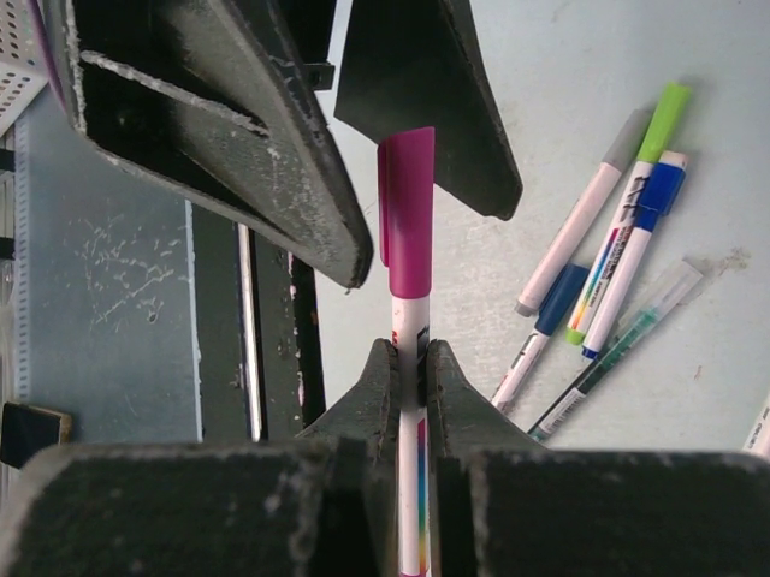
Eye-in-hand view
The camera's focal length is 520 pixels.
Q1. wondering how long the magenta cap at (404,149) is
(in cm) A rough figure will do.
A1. 4

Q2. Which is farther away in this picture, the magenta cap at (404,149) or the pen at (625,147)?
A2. pen

